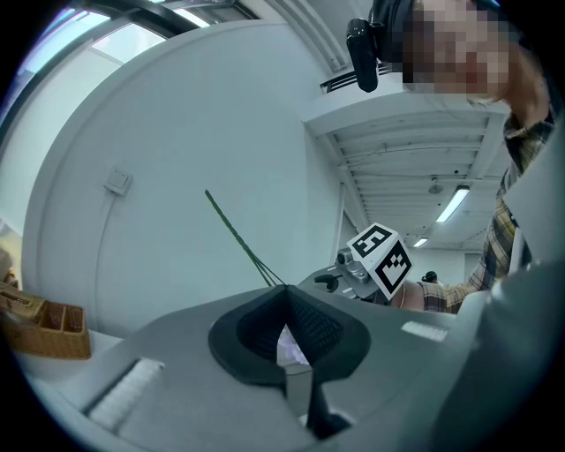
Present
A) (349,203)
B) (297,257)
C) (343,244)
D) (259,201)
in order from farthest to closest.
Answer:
(343,244) → (349,203) → (297,257) → (259,201)

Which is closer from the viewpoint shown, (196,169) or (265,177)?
(196,169)

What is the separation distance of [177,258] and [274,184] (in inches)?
26.91

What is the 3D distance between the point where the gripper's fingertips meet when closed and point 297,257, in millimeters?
1005

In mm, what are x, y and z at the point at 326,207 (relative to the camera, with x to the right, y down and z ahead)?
(490, -193, 1490)

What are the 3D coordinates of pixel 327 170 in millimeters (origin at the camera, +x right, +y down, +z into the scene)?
(520, -636, 1495)

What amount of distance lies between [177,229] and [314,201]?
1121 mm

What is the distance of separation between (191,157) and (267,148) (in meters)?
0.485

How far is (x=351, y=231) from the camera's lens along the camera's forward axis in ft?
9.902

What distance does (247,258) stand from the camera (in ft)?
2.368

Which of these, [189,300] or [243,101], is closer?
[189,300]

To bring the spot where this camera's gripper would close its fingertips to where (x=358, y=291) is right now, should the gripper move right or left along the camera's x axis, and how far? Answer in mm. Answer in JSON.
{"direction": "right", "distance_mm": 96}

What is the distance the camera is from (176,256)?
1.479 ft

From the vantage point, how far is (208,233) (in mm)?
559

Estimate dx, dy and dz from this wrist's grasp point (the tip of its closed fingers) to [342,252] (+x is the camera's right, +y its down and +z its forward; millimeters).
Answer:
(87, -7, 90)

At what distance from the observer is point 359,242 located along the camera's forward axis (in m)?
0.193

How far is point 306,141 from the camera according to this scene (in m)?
1.150

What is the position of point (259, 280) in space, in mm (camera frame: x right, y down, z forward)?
(-153, 352, 784)

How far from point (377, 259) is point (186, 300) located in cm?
70.3

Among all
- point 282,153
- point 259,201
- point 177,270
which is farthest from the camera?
point 282,153

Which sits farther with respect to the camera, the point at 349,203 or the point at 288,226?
the point at 349,203

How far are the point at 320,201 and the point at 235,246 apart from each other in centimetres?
102.8

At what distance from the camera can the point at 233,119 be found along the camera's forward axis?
0.603 m

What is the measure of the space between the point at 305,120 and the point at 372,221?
10.350 feet

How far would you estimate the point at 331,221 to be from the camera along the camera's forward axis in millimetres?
1635

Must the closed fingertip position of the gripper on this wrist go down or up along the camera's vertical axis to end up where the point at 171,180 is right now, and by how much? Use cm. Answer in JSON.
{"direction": "up", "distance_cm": 22.7}

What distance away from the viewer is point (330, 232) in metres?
1.623
